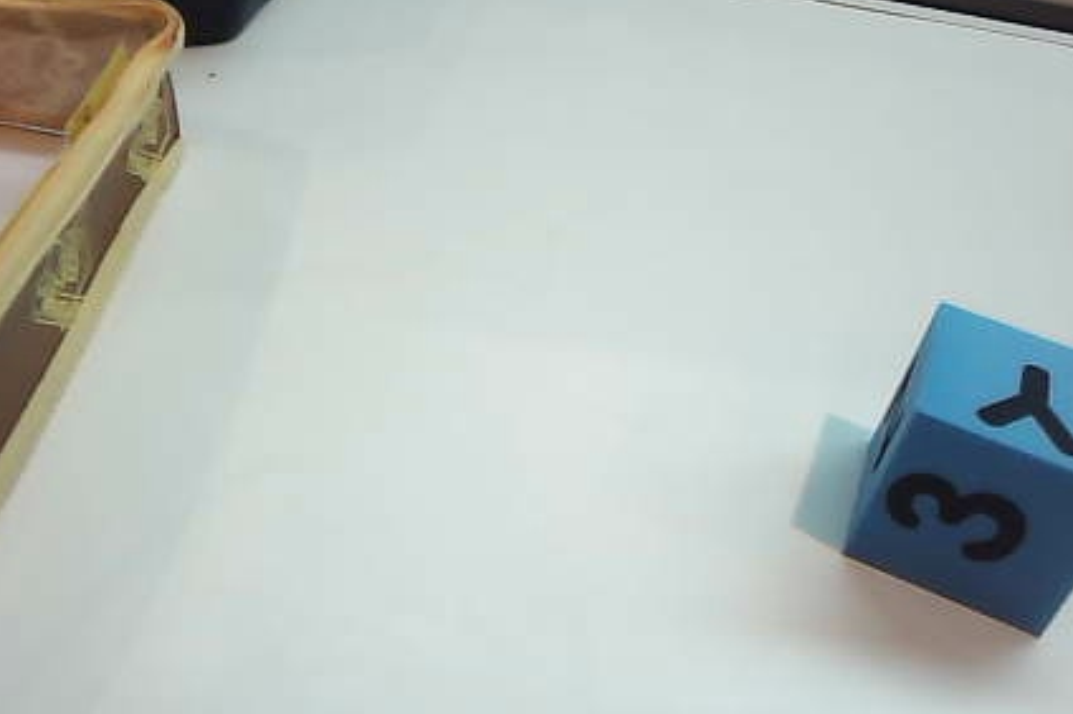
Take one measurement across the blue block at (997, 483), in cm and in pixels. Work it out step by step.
Actual size ≈ 6.9 cm
Endpoints: (949, 597), (1058, 343)
Size in pixels = √((1058 − 949)² + (597 − 343)²) = 276 px
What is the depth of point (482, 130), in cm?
43.5
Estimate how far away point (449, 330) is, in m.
0.34
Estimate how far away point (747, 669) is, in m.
0.26
